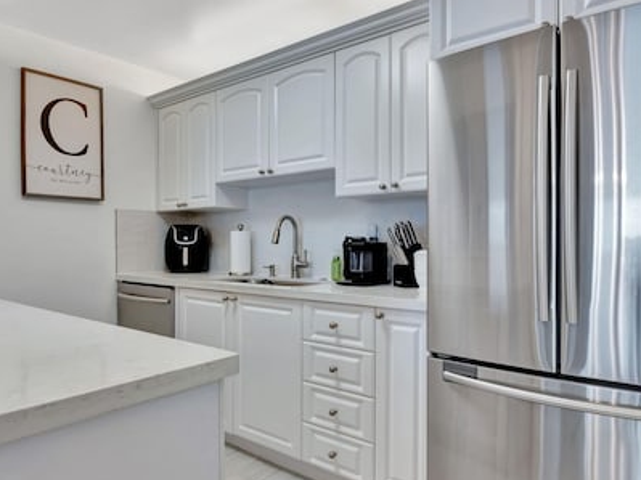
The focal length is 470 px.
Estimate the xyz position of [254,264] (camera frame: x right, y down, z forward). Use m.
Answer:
(-0.47, 0.17, 3.24)

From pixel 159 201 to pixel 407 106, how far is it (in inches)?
78.3

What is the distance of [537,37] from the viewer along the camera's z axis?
1.45m

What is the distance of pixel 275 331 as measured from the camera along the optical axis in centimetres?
232

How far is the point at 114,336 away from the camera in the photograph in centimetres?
104

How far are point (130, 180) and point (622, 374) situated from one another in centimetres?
295

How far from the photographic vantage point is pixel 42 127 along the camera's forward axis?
2.69 meters

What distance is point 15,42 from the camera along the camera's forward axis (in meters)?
2.60

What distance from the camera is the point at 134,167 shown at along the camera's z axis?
3.23 metres

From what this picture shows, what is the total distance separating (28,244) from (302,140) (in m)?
1.73

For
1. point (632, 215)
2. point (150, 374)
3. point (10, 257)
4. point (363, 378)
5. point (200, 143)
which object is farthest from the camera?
point (200, 143)

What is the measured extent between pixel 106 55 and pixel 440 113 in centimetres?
246

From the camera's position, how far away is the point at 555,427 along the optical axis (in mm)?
1423

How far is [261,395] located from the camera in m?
2.40

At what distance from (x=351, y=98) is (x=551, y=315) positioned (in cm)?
145

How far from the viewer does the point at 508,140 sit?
4.89 ft

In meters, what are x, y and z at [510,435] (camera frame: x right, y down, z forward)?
(0.57, 0.60, 1.50)

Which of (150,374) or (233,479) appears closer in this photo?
(150,374)

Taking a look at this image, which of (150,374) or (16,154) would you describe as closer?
(150,374)

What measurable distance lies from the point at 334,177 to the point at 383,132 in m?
0.45

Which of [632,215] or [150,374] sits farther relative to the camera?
[632,215]

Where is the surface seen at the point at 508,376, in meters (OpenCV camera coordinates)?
(0.56, 0.41, 1.49)

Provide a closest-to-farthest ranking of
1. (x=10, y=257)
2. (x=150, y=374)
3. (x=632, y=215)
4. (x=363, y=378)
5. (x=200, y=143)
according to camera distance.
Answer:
(x=150, y=374)
(x=632, y=215)
(x=363, y=378)
(x=10, y=257)
(x=200, y=143)
